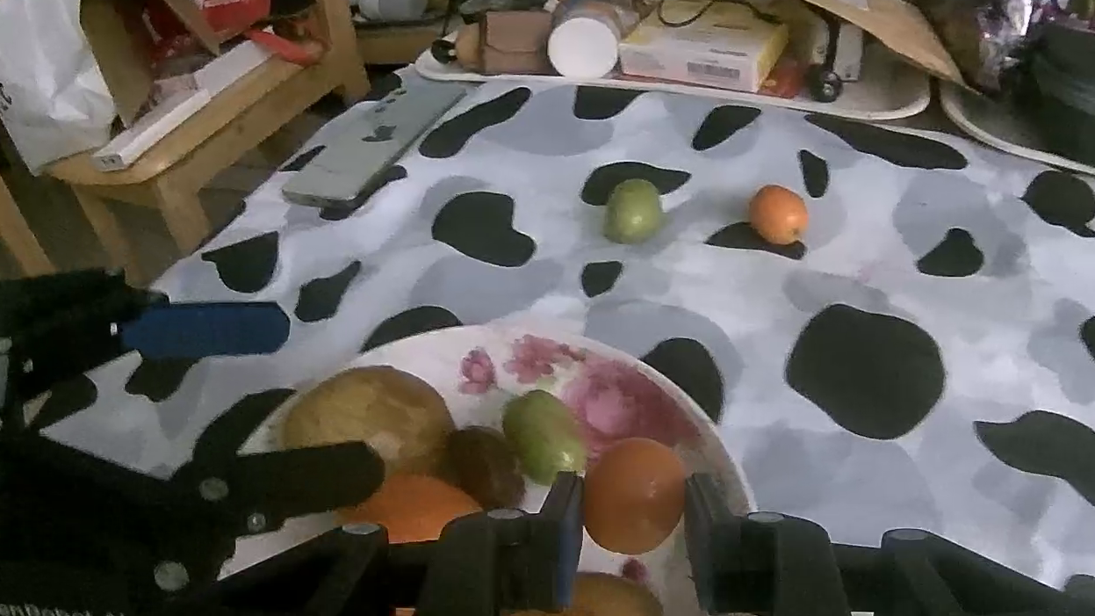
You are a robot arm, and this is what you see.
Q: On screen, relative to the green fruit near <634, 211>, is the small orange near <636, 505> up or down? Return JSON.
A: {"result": "down"}
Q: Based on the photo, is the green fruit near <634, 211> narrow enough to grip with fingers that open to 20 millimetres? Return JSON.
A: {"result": false}
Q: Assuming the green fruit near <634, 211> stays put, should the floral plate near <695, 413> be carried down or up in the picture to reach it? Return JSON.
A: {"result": "up"}
